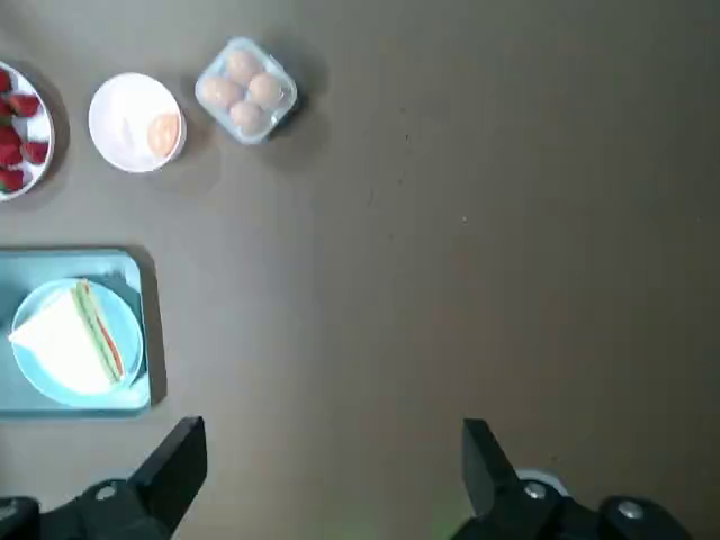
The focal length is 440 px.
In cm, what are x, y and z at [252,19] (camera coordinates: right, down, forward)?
(-14.2, -32.9, 56.3)

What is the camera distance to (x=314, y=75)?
1.877 ft

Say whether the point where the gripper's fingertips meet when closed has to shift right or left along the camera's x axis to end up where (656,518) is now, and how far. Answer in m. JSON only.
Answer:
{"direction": "right", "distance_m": 0.069}

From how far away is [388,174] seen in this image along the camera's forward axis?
0.590 meters

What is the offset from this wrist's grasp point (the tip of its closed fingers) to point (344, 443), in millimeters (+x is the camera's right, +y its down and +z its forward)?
(-16, 202, 493)

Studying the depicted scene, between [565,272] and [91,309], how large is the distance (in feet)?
2.135

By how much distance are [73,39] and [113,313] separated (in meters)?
0.367

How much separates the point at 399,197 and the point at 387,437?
13.83 inches

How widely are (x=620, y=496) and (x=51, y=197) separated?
93.9 centimetres

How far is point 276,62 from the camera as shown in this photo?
532mm

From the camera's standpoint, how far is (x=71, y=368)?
0.617m

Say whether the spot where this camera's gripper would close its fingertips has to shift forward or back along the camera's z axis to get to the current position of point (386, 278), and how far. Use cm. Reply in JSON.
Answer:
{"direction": "forward", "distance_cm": 45.5}

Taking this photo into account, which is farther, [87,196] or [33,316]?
[87,196]

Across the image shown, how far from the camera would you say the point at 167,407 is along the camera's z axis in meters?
0.645

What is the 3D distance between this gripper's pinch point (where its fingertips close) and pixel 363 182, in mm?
470

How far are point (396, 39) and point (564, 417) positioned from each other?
0.580 metres

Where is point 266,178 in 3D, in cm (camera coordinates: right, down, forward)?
(-13.0, -12.8, 59.3)

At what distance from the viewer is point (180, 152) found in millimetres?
589

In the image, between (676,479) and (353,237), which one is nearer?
(353,237)

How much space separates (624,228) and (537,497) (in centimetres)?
60.4

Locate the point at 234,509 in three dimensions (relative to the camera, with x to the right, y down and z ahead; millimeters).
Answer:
(-196, 366, 667)

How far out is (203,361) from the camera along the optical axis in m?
0.633

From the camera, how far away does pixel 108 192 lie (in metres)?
0.600

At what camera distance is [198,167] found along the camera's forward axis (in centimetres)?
59.2
